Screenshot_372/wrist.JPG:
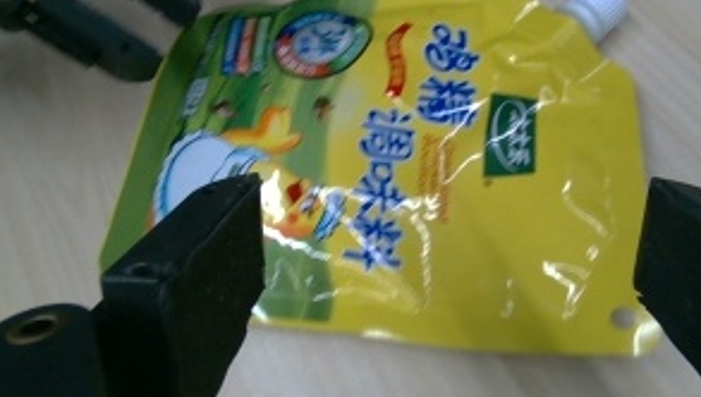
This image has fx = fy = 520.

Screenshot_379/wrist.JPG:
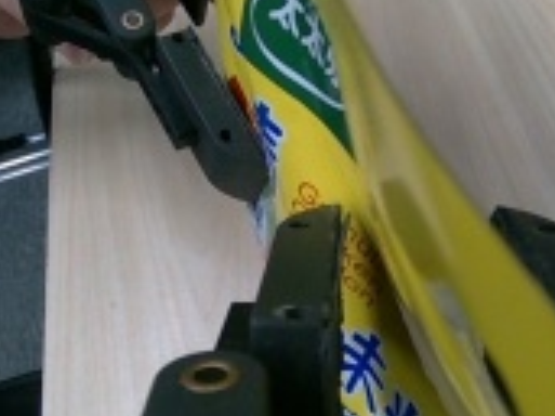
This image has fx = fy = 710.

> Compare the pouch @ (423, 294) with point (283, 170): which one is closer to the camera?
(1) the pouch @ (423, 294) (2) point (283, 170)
1
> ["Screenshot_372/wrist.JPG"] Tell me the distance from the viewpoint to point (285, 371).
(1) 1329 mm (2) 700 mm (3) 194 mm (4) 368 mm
3
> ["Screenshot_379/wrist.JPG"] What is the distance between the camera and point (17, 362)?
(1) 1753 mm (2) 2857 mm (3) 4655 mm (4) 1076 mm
4
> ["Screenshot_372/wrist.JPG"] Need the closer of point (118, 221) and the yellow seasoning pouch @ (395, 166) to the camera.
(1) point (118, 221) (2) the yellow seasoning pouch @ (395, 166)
2
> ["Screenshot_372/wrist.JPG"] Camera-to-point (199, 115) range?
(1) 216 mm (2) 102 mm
1
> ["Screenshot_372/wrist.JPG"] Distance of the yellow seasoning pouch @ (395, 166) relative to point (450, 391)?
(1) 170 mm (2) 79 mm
2
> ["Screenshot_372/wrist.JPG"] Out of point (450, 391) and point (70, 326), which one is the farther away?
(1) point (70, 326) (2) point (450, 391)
2
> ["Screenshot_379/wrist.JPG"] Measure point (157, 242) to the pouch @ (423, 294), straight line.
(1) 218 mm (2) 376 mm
1
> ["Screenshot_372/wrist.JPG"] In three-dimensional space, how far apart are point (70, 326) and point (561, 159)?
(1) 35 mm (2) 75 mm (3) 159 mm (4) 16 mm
3
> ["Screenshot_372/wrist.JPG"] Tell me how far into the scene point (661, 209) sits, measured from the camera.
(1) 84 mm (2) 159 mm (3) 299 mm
1
